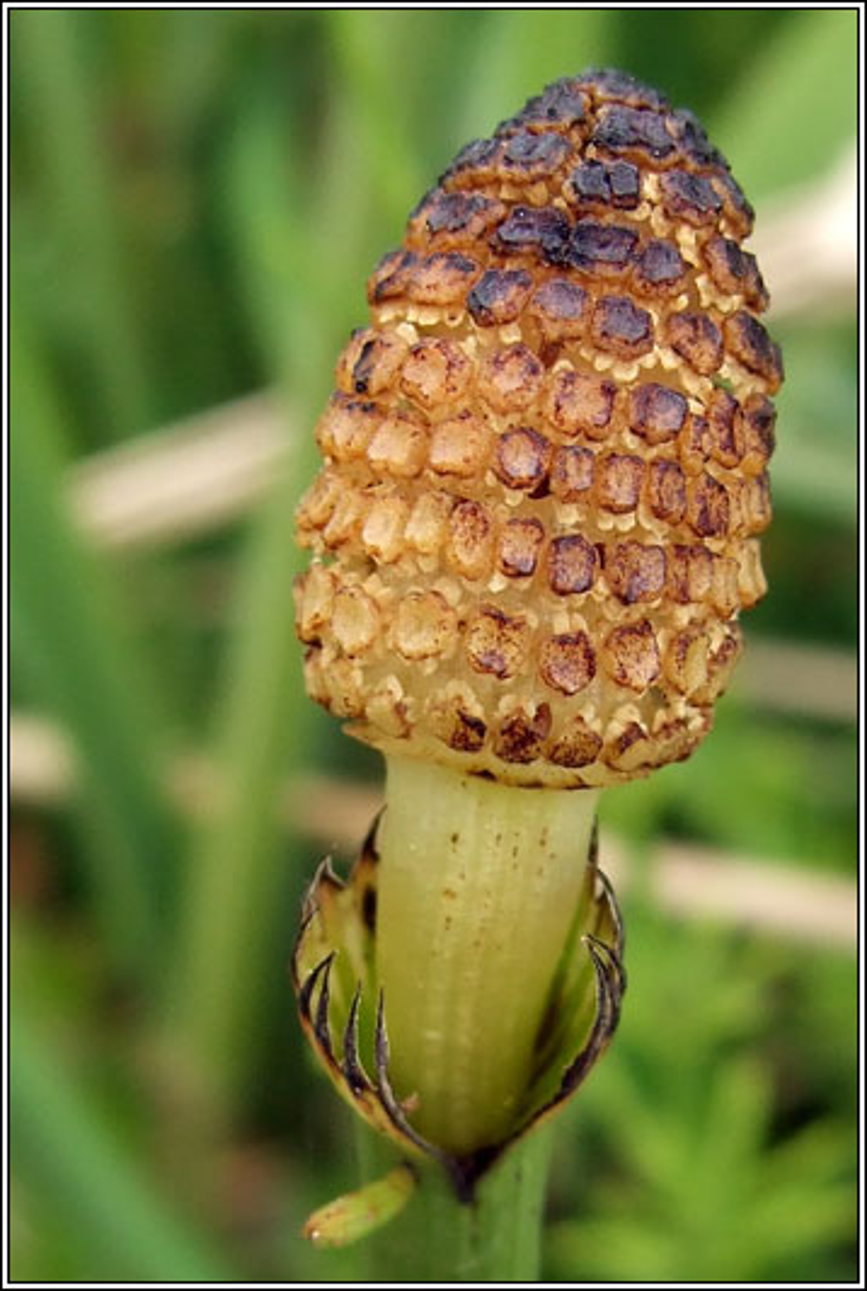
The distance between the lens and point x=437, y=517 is 72mm.
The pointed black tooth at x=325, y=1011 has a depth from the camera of 75mm.
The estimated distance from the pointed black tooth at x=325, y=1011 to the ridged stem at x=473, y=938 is 5mm.
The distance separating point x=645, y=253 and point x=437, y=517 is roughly 9mm.
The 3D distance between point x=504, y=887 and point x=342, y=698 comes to 8mm.
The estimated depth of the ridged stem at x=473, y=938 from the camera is 78mm.
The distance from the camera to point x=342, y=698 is 75mm.
